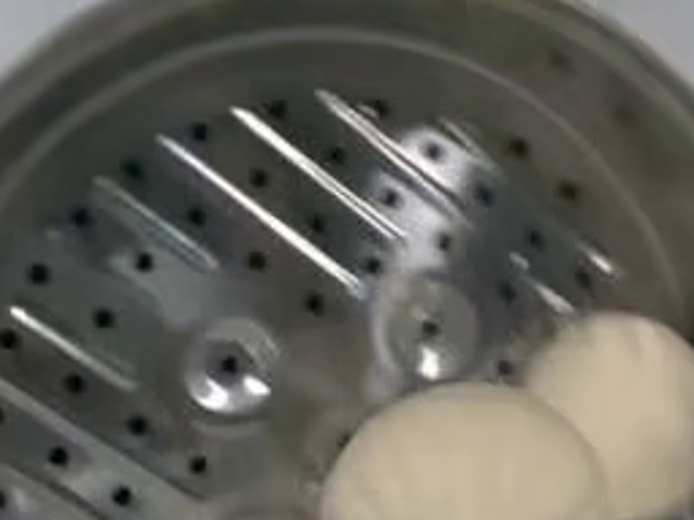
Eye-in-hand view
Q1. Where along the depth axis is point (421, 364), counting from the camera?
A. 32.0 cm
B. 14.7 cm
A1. A

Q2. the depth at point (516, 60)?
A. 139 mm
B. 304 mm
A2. B

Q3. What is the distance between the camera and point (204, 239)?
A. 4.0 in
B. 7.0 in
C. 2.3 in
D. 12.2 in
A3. D

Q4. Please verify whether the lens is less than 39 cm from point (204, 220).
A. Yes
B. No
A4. A

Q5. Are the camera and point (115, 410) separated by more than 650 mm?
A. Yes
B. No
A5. B

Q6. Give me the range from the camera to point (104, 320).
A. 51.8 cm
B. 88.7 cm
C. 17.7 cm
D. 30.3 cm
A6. D

